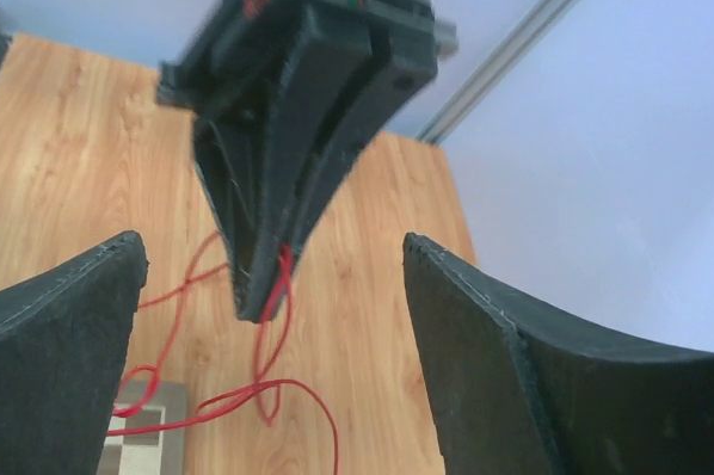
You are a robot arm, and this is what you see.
how far is the chessboard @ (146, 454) in front of gripper along the direction its pointing
(Unit: inches) Digits only. -> 0.8
How far apart sideways are the gripper tips and the chessboard, and in what direction? (Unit: inches) -> left: 4.8
